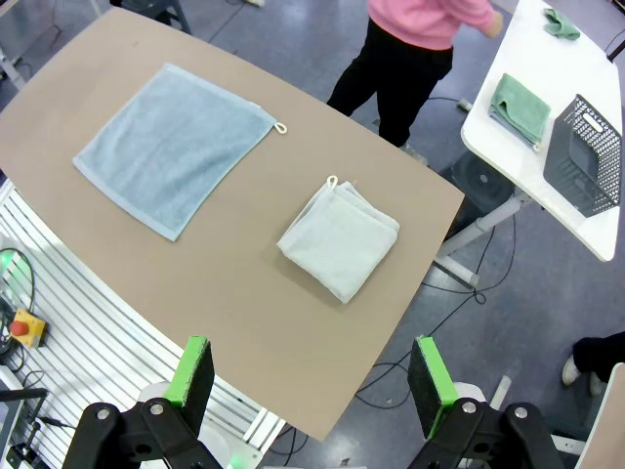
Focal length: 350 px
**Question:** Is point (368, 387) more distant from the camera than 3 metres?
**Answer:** no

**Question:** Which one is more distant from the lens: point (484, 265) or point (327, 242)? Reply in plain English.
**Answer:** Probably point (484, 265).

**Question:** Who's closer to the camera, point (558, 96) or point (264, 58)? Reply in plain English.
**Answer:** Point (558, 96), it seems.

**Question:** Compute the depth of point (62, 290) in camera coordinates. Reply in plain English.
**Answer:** Somewhere near 0.721 metres.

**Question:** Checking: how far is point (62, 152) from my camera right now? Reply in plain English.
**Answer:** I'd estimate 0.676 metres.

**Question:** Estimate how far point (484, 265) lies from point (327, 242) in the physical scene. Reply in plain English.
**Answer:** roughly 1.325 metres

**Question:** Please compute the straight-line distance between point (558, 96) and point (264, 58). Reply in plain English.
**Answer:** Somewhere around 1.605 metres.

